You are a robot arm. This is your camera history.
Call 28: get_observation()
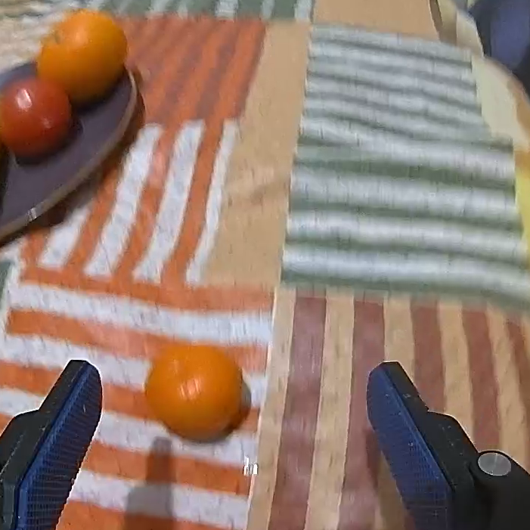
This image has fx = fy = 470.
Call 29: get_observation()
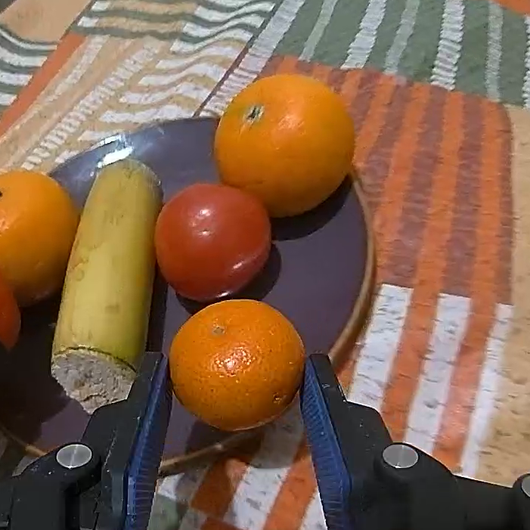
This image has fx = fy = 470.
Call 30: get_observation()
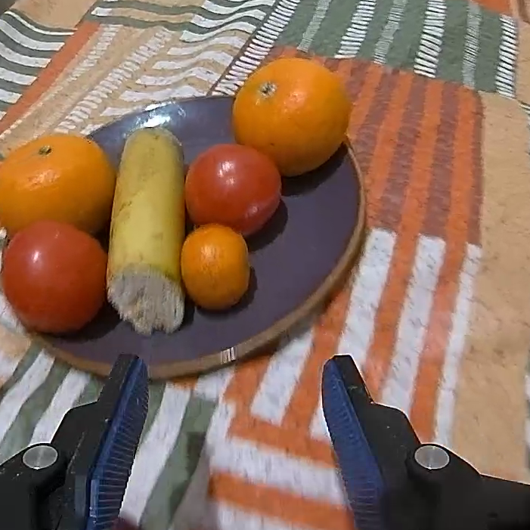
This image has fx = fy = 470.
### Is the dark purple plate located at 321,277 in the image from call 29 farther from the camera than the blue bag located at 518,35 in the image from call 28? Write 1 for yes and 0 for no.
0

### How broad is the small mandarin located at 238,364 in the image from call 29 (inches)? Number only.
1.3

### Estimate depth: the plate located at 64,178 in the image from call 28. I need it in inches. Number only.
9.1

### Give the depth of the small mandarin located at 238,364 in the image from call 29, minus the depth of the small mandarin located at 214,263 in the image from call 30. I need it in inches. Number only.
-3.3

